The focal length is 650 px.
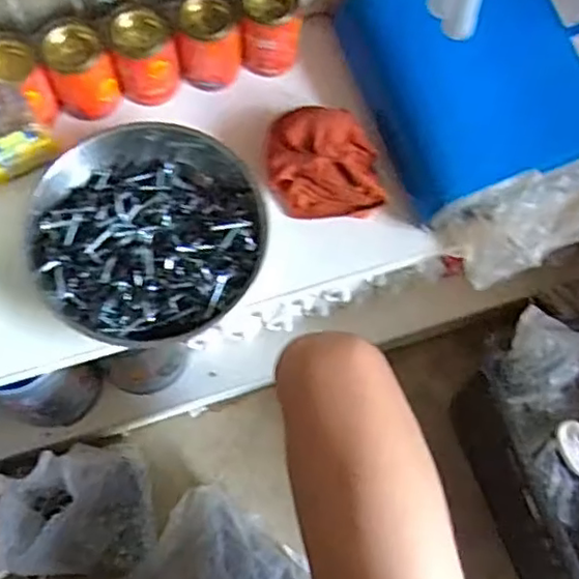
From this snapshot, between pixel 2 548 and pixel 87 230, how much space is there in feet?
1.139

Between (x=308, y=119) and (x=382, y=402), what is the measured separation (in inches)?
10.13

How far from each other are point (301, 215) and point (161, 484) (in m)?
0.431

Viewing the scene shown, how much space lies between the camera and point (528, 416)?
743 mm

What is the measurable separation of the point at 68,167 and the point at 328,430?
0.312m

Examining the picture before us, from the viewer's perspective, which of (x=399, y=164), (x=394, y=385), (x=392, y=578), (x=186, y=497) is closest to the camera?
(x=392, y=578)

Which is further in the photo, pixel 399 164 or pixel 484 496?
pixel 484 496

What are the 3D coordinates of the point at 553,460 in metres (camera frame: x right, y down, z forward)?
(0.289, 0.187, 0.693)

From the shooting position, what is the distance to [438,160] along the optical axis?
59.7 centimetres

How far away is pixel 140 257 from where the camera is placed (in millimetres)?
540

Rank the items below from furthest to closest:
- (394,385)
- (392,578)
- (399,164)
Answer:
(399,164) > (394,385) > (392,578)

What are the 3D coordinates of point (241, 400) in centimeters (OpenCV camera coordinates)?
(-6.6, 15.4, 88.9)

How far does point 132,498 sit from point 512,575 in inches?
19.12

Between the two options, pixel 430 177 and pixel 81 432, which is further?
pixel 81 432

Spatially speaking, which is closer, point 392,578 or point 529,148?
point 392,578

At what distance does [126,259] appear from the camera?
54.2 cm

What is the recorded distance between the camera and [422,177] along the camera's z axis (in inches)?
23.60

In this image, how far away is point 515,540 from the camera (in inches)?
31.41

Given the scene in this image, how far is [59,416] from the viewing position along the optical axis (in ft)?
2.574

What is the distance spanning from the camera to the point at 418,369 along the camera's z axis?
0.915 metres

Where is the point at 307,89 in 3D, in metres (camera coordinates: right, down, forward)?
(0.017, -0.191, 0.652)

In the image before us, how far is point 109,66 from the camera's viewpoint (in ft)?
1.978

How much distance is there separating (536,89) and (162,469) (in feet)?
2.015
